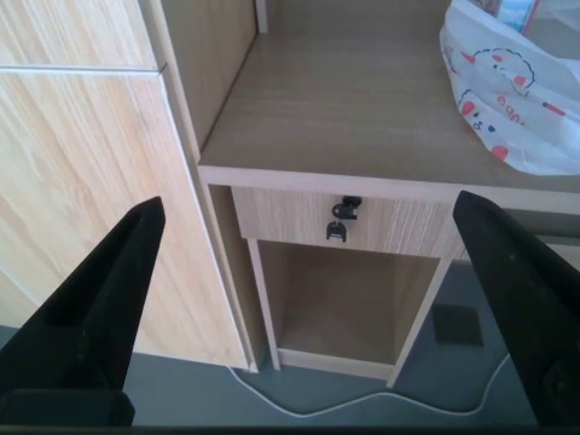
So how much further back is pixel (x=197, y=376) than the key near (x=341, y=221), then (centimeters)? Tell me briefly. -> Around 47.1 cm deeper.
